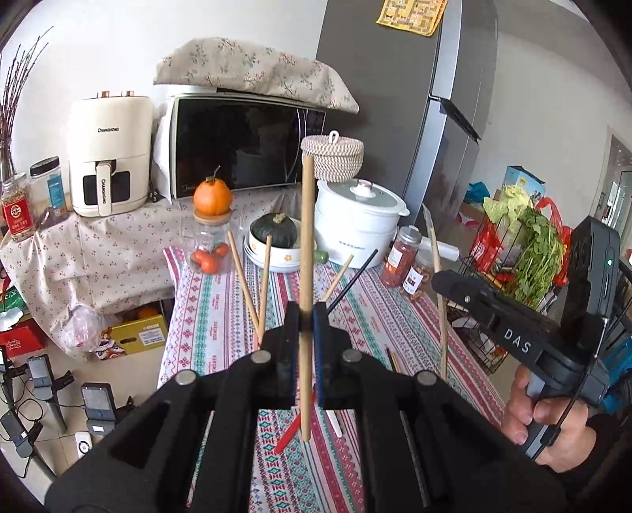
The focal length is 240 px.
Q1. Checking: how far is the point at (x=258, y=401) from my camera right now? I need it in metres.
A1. 0.066 m

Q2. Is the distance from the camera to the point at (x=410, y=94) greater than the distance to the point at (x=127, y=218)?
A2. yes

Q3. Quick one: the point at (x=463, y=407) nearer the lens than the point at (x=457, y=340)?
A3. yes

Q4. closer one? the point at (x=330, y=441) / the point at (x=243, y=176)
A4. the point at (x=330, y=441)

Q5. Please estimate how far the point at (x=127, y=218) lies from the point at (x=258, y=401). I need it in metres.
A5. 0.605 m

